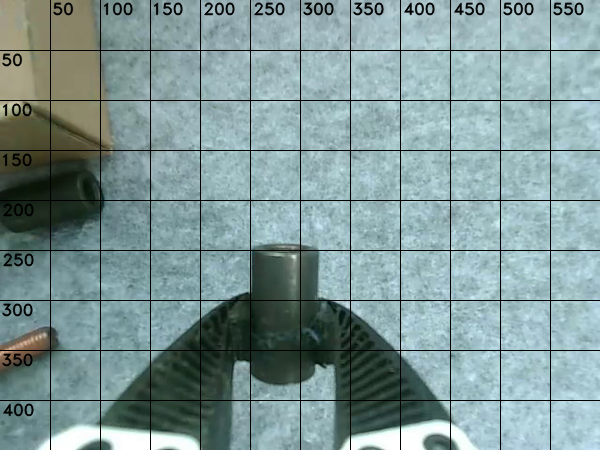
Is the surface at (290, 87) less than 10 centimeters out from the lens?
No.
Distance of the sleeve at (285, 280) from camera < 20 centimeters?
Yes.
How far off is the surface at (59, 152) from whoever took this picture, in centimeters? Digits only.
16.7
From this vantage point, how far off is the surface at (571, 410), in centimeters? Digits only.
16.5
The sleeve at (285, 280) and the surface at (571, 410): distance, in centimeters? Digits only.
13.6
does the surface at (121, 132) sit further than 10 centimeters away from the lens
Yes.
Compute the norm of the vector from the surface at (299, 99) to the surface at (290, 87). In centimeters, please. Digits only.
0.7
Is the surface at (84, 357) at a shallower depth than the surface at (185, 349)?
No.
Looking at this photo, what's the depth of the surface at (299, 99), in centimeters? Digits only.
17.7
